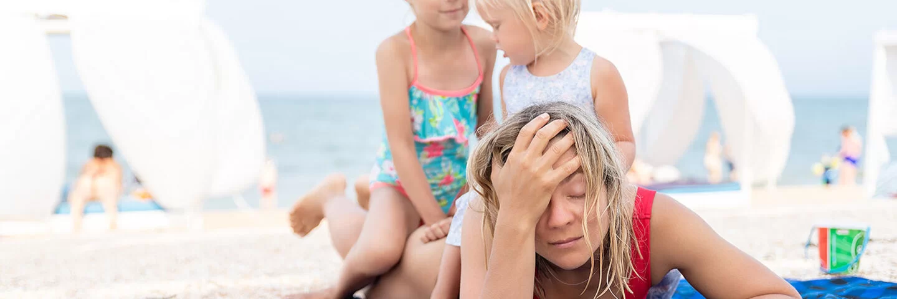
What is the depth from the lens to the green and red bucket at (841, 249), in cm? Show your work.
Edge pixels: (803, 246), (866, 246)
Real size across the line of sight ≈ 30.6 cm
Size in the image = 866 − 803 = 63 px
Focal length ≈ 750 px
Distance = focal length × real size / size in the image = 750 × 30.6 / 63 = 364.3 cm
